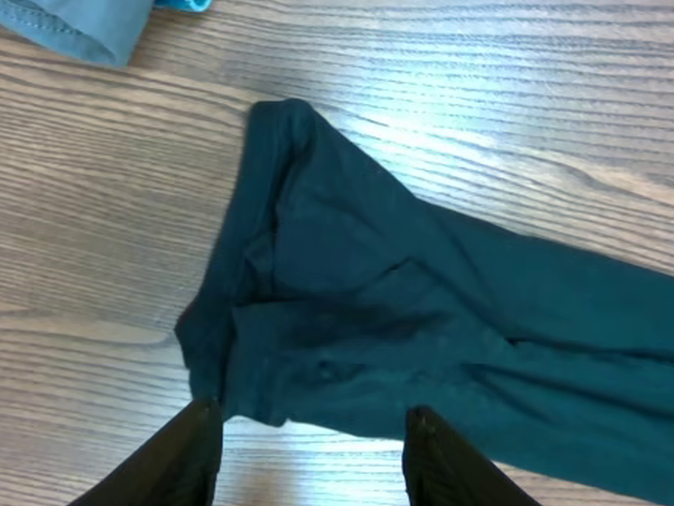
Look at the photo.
I'm trying to figure out if the surface at x=156, y=464 or the surface at x=597, y=295 is closer to the camera. Which? Answer in a sentence.
Answer:
The surface at x=156, y=464 is the nearer one.
How far away does the surface at x=223, y=367 sit from the point where this was shot? Report lengths in cm. Tell me briefly.
Answer:
Around 30.5 centimetres.
How far apart are the surface at x=163, y=236 and the surface at x=223, y=367 in real space, point to point? Report lengths in cm. Tell me briefly.
Answer:
Roughly 9.2 centimetres.
Could you tell me how far apart the surface at x=326, y=140 and the surface at x=107, y=346 really are? Report lengths in cm. Tell me briefly.
Answer:
19.7 centimetres
Checking: how far is the surface at x=163, y=236 from my camera right now? Report lengths in cm. Tell me briefly.
Answer:
About 29.8 centimetres from the camera.
